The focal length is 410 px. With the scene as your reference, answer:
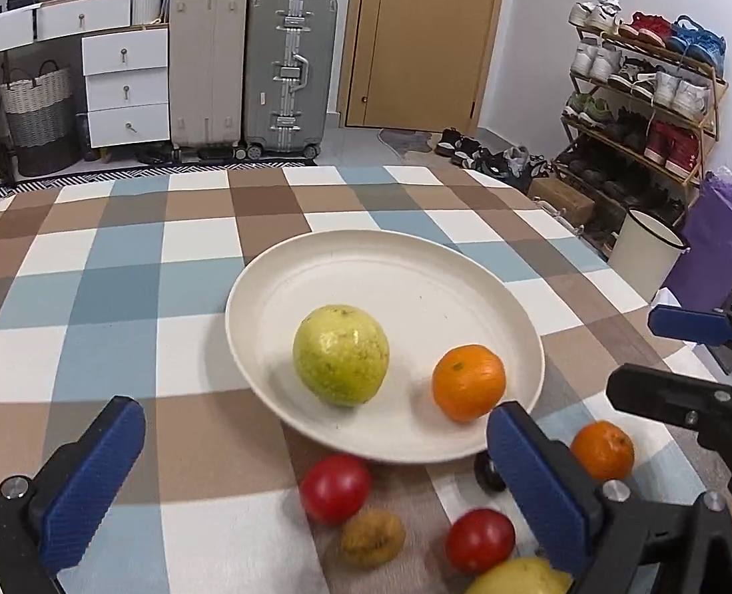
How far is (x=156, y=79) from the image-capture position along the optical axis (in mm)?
1431

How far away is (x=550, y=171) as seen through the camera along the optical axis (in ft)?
6.701

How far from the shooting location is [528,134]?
2315 mm

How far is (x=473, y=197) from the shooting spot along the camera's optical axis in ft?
1.856

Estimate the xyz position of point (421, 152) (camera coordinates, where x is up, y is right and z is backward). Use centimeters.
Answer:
(84.1, 34.3, -229.2)

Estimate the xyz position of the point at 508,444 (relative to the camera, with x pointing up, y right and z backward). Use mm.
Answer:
(-38, 38, -98)

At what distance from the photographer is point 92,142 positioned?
1506 mm

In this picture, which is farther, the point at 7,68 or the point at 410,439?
the point at 7,68

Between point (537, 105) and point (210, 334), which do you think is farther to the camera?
point (537, 105)

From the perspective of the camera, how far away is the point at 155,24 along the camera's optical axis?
1280 mm

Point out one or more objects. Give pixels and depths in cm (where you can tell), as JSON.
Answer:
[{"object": "orange", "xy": [468, 382], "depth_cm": 24.6}, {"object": "cream plate", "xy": [411, 279], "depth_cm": 36.7}, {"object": "green guava", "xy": [340, 356], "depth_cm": 22.8}, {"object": "shoe rack", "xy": [646, 84]}, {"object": "white bin", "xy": [646, 247], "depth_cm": 123.1}, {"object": "brown longan", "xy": [371, 539], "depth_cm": 16.6}]

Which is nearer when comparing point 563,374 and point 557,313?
point 563,374

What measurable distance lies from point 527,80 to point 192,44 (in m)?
1.987

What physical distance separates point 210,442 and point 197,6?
1.764 meters

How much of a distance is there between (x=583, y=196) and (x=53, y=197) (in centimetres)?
194.7

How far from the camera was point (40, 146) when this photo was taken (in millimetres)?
1398

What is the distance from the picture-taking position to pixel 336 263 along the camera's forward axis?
1.185 ft

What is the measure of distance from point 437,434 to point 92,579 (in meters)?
0.216
